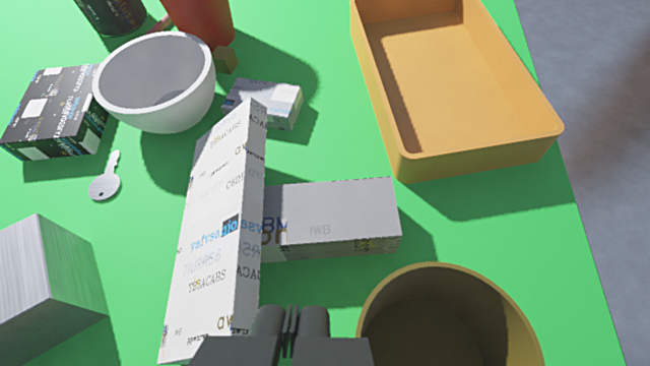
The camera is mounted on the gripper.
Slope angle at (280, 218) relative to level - 0 deg
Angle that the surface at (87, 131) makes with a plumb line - 0 deg
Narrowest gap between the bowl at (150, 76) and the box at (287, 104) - 1.1 centimeters
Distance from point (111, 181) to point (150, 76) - 11.4 centimeters
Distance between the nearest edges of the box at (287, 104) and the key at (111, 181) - 10.2 centimeters
